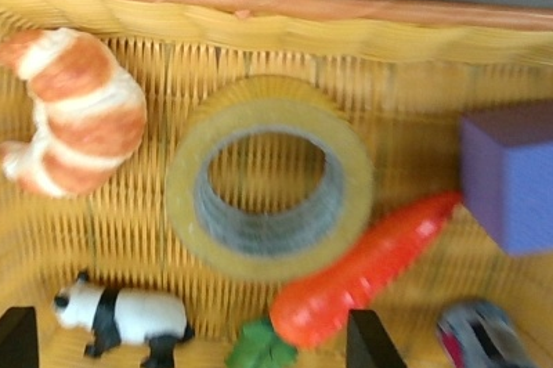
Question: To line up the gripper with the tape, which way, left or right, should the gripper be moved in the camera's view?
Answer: right

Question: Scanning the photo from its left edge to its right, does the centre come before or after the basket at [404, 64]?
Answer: before

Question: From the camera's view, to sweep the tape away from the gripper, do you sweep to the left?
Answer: no

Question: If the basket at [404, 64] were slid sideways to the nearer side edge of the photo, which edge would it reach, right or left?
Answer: right

